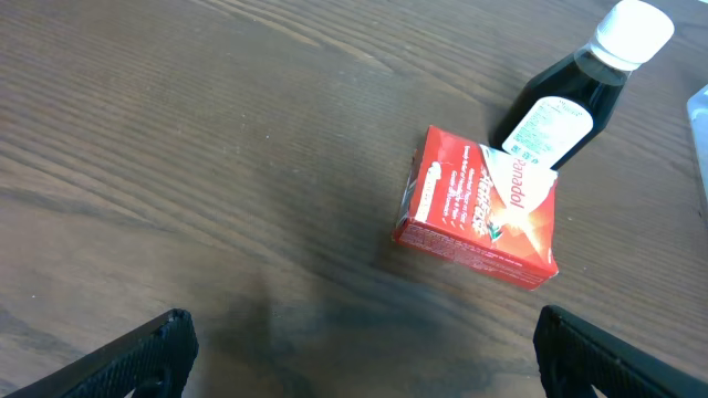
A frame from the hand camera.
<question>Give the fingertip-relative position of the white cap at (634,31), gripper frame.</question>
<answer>right: 5.4 inches / up: 2.7 inches / forward: 4.8 inches</answer>
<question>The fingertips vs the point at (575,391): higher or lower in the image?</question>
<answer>higher</answer>
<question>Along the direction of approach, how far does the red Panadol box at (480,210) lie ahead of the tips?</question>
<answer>4.1 inches</answer>
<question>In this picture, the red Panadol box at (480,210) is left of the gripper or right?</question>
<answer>right</answer>
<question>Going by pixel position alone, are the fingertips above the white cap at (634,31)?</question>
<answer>no</answer>
